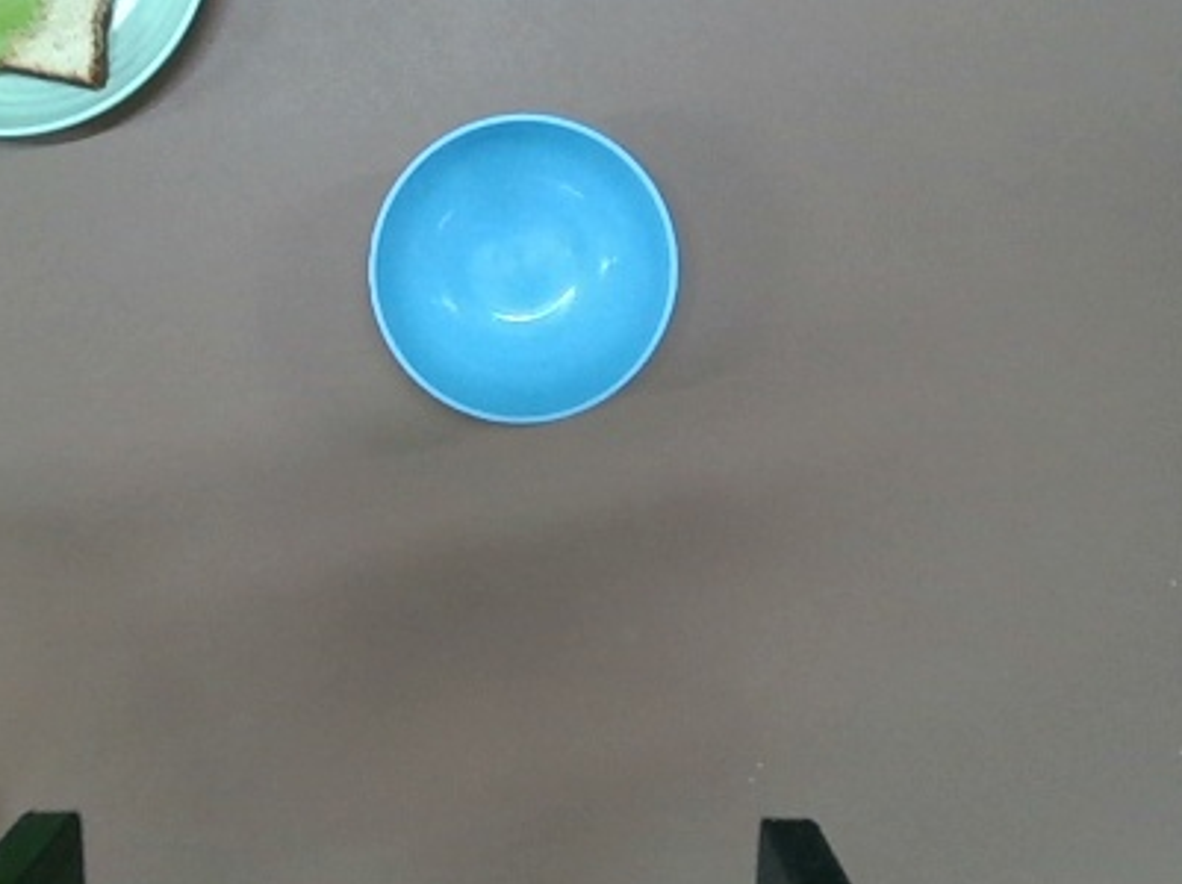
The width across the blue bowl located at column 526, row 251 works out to 13.8 cm.
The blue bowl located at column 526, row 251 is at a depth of 54.0 cm.
